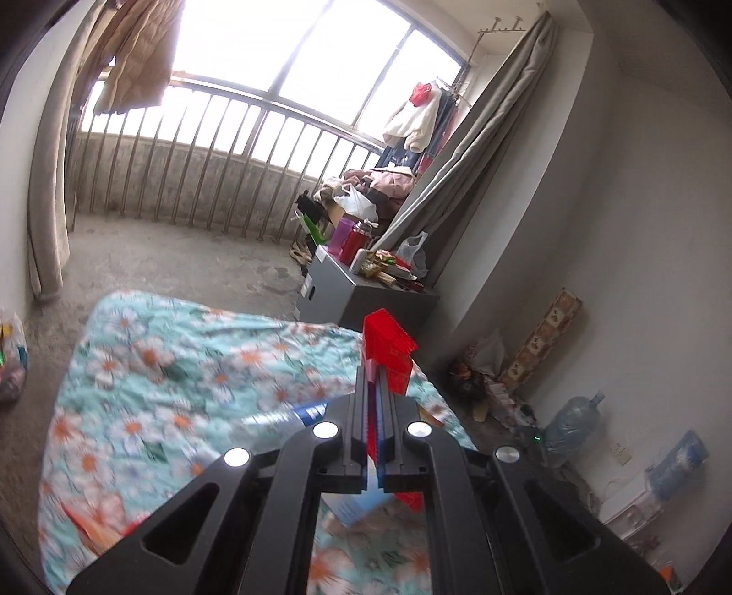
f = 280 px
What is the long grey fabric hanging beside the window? It is a curtain.
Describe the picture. A gripper reaches over a bed with a floral cover, in front of a balcony with railings, hanging clothes and a cluttered grey cabinet.
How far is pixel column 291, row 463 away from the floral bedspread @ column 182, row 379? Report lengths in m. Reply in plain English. About 0.32 meters apart.
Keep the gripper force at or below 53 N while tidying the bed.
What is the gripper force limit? 53 N.
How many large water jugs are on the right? There are two large water jugs.
